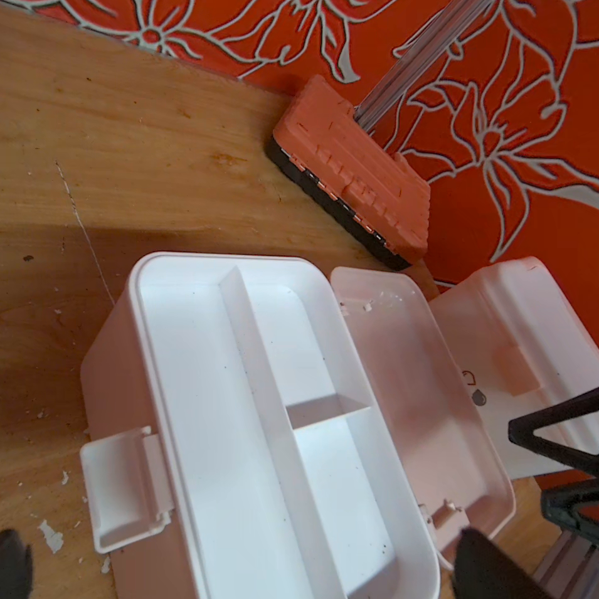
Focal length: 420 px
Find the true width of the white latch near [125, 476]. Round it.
about 0.04m
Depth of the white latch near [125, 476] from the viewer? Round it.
about 0.20m
